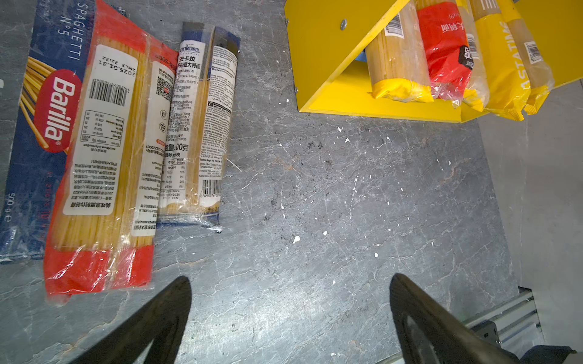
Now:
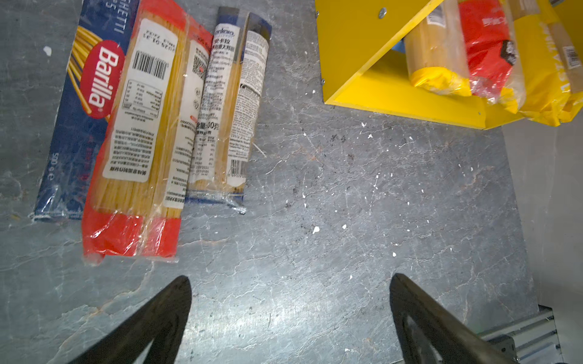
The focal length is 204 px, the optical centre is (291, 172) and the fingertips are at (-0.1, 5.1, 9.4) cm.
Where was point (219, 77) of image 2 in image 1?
[186, 96]
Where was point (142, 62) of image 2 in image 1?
[100, 90]
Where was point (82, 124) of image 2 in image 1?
[38, 160]
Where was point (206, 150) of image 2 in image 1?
[176, 172]
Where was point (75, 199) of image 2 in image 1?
[36, 238]
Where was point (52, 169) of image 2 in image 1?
[9, 210]
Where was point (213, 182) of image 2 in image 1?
[184, 205]
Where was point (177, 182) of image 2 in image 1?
[146, 210]
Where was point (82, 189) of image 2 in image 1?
[43, 227]
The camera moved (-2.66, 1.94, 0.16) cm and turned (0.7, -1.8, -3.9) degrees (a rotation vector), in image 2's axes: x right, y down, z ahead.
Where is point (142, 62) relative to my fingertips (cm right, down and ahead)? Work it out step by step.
Match in image 1: (100, 90)
Lens distortion: small
Corrected for the turn = (100, 90) rotated by (-0.7, 1.8, 3.9) degrees = (118, 83)
Shift in x = 118 − 142 = -24 px
Pixels from centre = 118 − 291 = -173 px
Depth = (focal length × move right − pixels from centre × move ahead) / shift = (204 × (-2.66) − (-173) × 0.16) / (-24) = (-542.64 − (-27.68)) / (-24) = -514.96 / (-24) = 21.5 cm
Right of the camera ≈ -15.7 cm
Down from the camera ≈ -10.9 cm
Offset = (right, down, depth) − fingertips = (-15.7, -10.9, 21.5) − (-0.1, 5.1, 9.4) = (-15.6, -16.0, 12.1) cm
Between the fingers? no
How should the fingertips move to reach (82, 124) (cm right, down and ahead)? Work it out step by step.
Match in image 1: (38, 160)
Lens distortion: small
Corrected for the turn = (38, 160) rotated by (-0.7, 1.8, 3.9) degrees = (55, 147)
Shift in x = 55 − 82 = -27 px
Pixels from centre = 55 − 291 = -236 px
Depth = (focal length × move right − pixels from centre × move ahead) / shift = (204 × (-2.66) − (-236) × 0.16) / (-27) = (-542.64 − (-37.76)) / (-27) = -504.88 / (-27) = 18.7 cm
Right of the camera ≈ -19.2 cm
Down from the camera ≈ -4.1 cm
Offset = (right, down, depth) − fingertips = (-19.2, -4.1, 18.7) − (-0.1, 5.1, 9.4) = (-19.1, -9.2, 9.3) cm
Between the fingers? no
